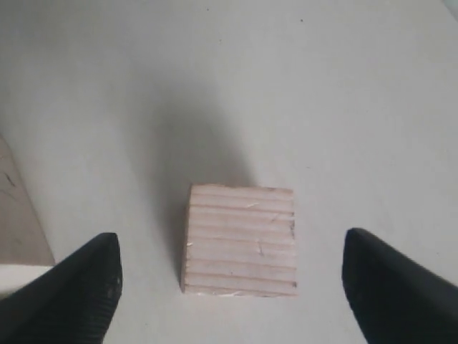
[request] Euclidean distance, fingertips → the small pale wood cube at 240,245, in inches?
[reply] Around 1.6 inches to the small pale wood cube at 240,245.
